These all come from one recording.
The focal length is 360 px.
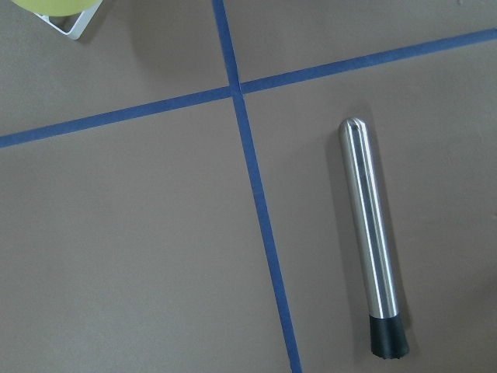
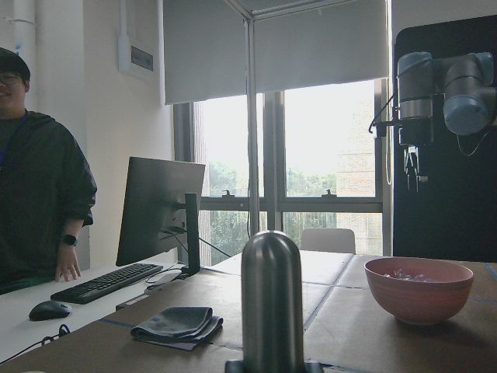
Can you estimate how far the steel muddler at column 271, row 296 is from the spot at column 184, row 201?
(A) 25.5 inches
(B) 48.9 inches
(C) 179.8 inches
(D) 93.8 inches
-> (B) 48.9 inches
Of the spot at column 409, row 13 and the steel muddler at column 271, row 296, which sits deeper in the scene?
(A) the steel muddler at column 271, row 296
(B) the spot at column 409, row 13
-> (B) the spot at column 409, row 13
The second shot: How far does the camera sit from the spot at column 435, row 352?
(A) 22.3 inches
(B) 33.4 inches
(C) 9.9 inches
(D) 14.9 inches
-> (A) 22.3 inches
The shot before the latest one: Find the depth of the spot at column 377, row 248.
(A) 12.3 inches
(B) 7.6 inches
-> (A) 12.3 inches
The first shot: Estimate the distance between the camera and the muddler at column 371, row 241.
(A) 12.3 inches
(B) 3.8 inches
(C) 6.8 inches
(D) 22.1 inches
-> (A) 12.3 inches
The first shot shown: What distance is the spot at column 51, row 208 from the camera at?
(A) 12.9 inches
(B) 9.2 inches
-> (A) 12.9 inches
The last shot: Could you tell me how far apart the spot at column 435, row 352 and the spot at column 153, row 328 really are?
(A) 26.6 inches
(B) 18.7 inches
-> (B) 18.7 inches
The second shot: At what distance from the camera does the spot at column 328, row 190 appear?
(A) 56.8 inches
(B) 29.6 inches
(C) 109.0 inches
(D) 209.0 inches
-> (C) 109.0 inches
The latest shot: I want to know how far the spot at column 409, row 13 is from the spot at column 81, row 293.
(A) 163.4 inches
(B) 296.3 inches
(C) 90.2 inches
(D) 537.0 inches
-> (C) 90.2 inches
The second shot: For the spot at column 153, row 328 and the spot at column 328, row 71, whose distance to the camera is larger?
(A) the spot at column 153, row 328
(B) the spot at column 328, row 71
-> (B) the spot at column 328, row 71
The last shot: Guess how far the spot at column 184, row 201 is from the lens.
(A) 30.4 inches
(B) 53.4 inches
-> (B) 53.4 inches
